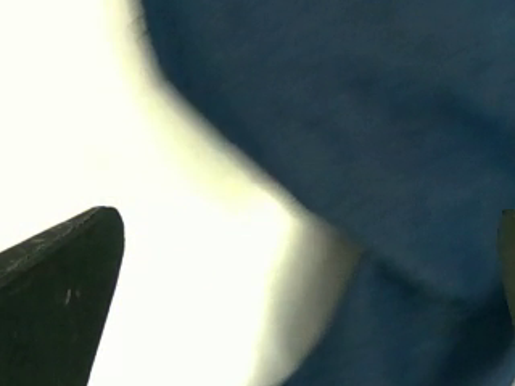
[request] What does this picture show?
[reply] It is a blurry close-up of dark blue fabric against a very bright white area, with parts of a dark gripper at the edges.
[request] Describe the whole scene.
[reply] Soft-looking dark blue material fills the upper right and runs down to the bottom right, out of focus. The left side is a washed-out white area with a pale yellowish tint near the blue material. A dark gripper finger pokes in at the lower left, and a sliver of another shows at the right edge.
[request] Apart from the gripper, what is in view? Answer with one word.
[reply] Fabric
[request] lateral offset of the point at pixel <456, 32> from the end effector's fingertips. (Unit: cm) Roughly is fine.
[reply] The off-center distance of the point at pixel <456, 32> from the gripper centerline is 7 cm right.
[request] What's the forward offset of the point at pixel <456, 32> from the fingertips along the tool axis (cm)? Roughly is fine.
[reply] Looking down the gripper's axis, the fingertips are behind the point at pixel <456, 32> by 15 cm.
